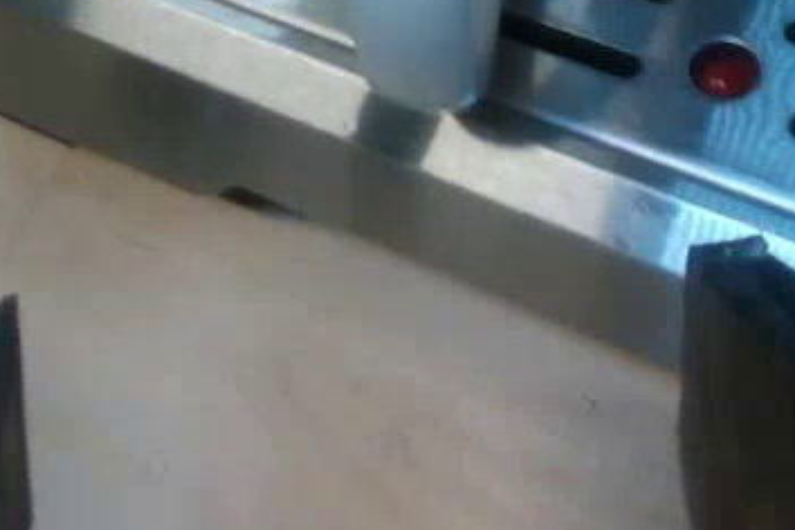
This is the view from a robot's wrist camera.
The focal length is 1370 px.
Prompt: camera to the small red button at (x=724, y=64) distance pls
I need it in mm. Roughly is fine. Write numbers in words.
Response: Two hundred twenty-three millimetres

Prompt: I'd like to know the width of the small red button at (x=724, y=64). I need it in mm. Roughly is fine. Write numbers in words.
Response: Ten millimetres

